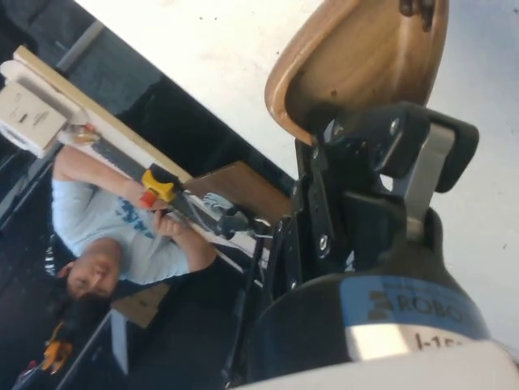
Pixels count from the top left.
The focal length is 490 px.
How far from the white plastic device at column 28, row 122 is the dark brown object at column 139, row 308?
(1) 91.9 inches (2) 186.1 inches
1

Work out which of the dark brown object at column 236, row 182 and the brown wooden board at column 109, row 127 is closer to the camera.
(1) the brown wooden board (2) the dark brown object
2

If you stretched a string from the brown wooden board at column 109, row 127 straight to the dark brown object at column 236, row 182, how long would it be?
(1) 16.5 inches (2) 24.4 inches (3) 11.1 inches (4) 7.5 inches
1

